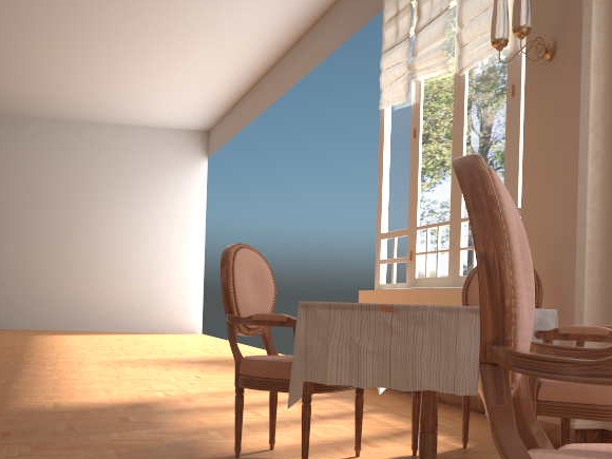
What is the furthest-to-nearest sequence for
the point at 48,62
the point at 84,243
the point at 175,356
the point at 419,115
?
the point at 84,243, the point at 48,62, the point at 175,356, the point at 419,115

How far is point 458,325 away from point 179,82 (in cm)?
1186

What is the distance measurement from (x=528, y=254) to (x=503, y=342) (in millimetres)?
287

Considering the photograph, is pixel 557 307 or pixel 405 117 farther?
pixel 405 117

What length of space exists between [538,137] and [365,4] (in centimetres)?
506

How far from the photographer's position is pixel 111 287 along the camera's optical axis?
17859mm

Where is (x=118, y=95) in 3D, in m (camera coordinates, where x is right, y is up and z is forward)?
(-3.10, 2.21, 15.56)

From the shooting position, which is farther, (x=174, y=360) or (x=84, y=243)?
(x=84, y=243)

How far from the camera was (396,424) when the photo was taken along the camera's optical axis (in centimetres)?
525

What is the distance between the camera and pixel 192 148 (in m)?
18.5

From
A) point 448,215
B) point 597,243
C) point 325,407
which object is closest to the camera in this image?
point 597,243

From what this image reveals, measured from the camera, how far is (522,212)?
4.86 meters

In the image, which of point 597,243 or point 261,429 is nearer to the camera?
point 597,243

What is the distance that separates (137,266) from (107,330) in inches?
53.9

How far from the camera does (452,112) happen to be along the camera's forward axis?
7056 millimetres

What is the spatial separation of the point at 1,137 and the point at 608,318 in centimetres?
1511

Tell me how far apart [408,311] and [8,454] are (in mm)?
1802

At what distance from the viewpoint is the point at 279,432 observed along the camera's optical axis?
4780 mm

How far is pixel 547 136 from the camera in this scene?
4.68 m

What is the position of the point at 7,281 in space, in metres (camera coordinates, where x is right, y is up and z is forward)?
(-5.58, -0.97, 17.35)

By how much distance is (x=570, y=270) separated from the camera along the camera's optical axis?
14.4 feet

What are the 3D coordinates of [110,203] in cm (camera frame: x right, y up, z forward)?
(-376, 50, 1796)

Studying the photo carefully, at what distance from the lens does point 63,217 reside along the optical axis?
17.7 metres
